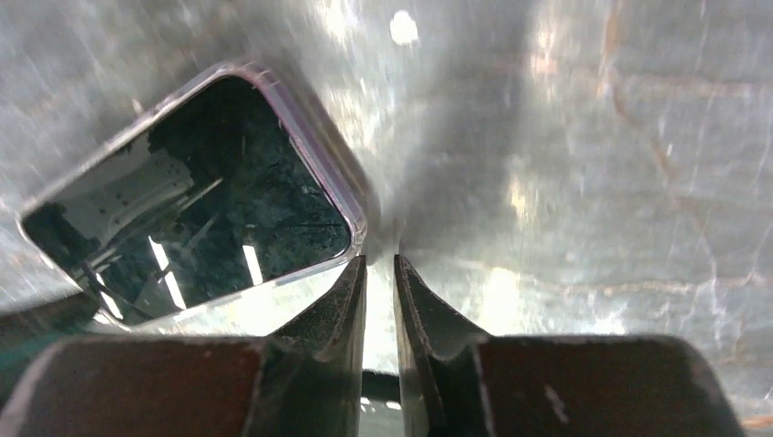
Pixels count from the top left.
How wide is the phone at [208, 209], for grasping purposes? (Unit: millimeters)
about 76 mm
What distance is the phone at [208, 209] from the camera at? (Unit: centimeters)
about 14.9 cm
